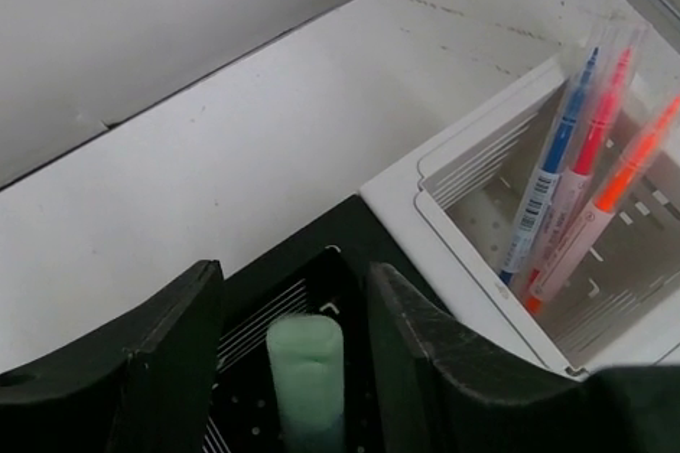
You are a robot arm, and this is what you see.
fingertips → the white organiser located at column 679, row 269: 13.9 cm
